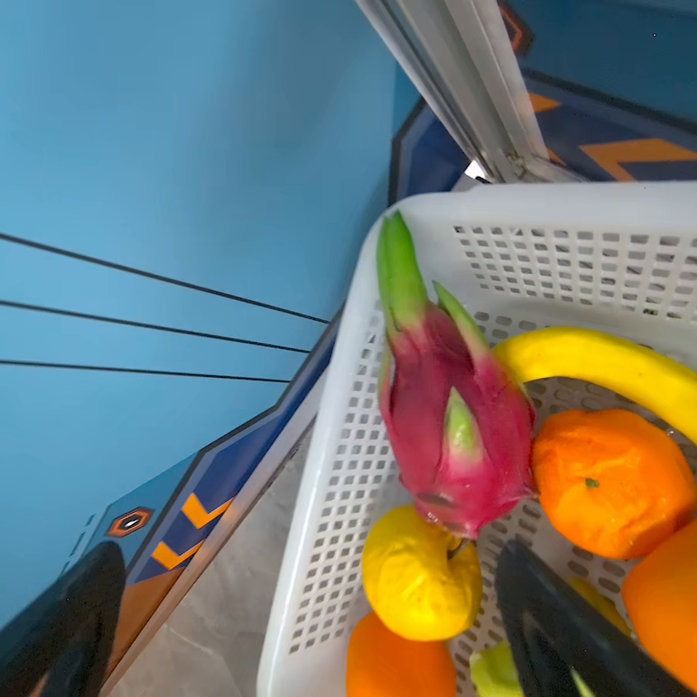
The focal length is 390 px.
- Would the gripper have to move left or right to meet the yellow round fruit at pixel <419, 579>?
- right
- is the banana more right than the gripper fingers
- yes
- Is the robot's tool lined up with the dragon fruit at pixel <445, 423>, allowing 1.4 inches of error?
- no
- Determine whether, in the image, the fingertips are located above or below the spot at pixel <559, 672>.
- above
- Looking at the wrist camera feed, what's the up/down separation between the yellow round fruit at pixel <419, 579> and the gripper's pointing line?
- 5.6 inches down
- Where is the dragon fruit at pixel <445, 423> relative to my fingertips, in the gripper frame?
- 2.9 inches right, 1.6 inches down, 4.0 inches forward
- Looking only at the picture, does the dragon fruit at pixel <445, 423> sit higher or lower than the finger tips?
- higher
